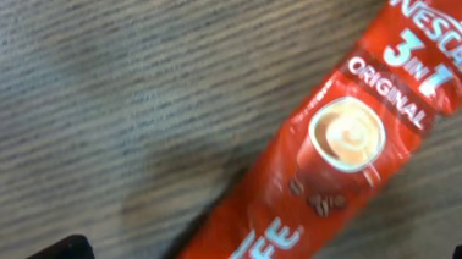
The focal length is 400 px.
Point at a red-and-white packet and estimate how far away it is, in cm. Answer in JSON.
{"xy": [457, 25], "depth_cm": 8.6}
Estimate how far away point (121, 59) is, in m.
0.10
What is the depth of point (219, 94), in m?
0.10
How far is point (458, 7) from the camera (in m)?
0.09
